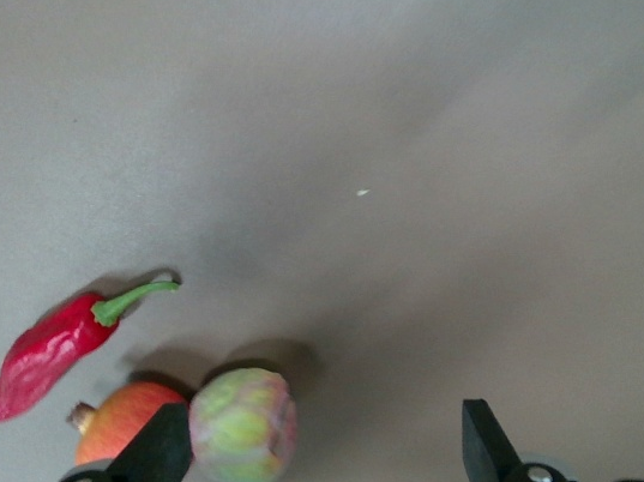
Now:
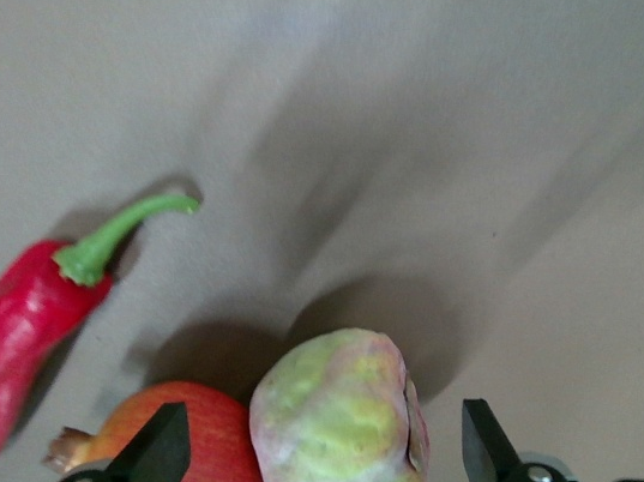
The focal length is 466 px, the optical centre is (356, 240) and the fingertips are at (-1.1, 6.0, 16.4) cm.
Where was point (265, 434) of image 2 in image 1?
[197, 424]
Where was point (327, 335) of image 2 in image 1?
[244, 370]
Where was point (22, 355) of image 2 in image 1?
[65, 360]
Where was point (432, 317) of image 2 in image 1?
[310, 366]
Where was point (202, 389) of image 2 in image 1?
[165, 389]
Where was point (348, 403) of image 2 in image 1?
[244, 415]
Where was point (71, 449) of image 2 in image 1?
[83, 414]
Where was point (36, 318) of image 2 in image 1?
[77, 342]
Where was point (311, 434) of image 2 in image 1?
[221, 428]
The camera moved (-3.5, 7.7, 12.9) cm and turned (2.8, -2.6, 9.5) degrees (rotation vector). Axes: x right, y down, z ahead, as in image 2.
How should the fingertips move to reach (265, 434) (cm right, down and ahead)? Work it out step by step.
Same point in image 1: (197, 424)
Lens distortion: small
With the camera's turn undone = (197, 424) rotated by (-2.8, 2.6, -9.5) degrees = (251, 471)
Shift in y = 471 - 434 = 37 px
Pixels from centre = 471 - 240 = 231 px
Depth = (focal length × move down - pixels from centre × move ahead) / shift = (466 × 7.7 - 231 × 12.9) / 37 = (3588.2 - 2979.9) / 37 = 608.3 / 37 = 16.4 cm
Right of the camera = (x - centre x) × depth / focal length = (265 - 356) × 16.4 / 466 = -3.2 cm
Down from the camera = (y - centre y) × depth / focal length = (434 - 240) × 16.4 / 466 = 6.8 cm
From the fingertips = (right, down, depth) - fingertips = (-3.2, 6.8, 16.4) - (-1.1, 6.0, 16.4) = (-2.1, 0.8, 0.0) cm
Would the fingertips close on that exact spot? maybe
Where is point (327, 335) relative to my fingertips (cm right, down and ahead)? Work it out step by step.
Same point in image 1: (244, 370)
Lens distortion: small
With the camera's turn undone = (244, 370) rotated by (-2.8, 2.6, -9.5) degrees = (289, 409)
Shift in y = 409 - 335 = 74 px
Pixels from centre = 409 - 240 = 169 px
Depth = (focal length × move down - pixels from centre × move ahead) / shift = (466 × 7.7 - 169 × 12.9) / 74 = (3588.2 - 2180.1) / 74 = 1408.1 / 74 = 19.0 cm
Right of the camera = (x - centre x) × depth / focal length = (327 - 356) × 19.0 / 466 = -1.2 cm
Down from the camera = (y - centre y) × depth / focal length = (335 - 240) × 19.0 / 466 = 3.9 cm
From the fingertips = (right, down, depth) - fingertips = (-1.2, 3.9, 19.0) - (-1.1, 6.0, 16.4) = (-0.1, -2.1, 2.6) cm
Would the fingertips close on that exact spot? no
